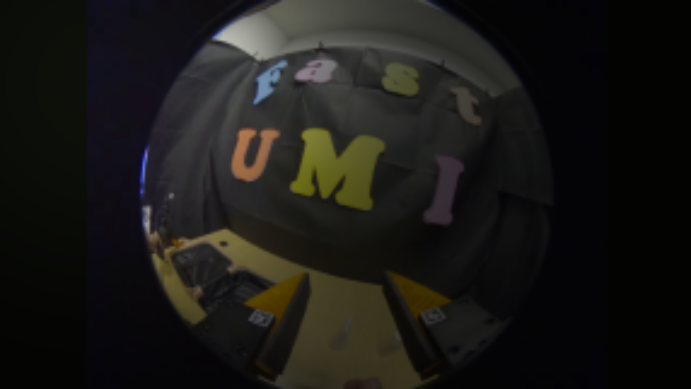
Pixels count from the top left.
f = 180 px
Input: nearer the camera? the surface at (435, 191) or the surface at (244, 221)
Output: The surface at (435, 191).
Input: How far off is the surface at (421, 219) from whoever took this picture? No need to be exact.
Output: ~26 inches.
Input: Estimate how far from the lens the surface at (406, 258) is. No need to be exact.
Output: ~28 inches.
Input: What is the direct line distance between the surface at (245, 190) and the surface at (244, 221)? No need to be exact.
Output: ~7 inches.
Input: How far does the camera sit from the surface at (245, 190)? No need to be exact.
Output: ~32 inches.
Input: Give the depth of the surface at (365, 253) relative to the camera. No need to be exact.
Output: ~29 inches.
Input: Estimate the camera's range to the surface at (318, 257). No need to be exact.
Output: ~31 inches.
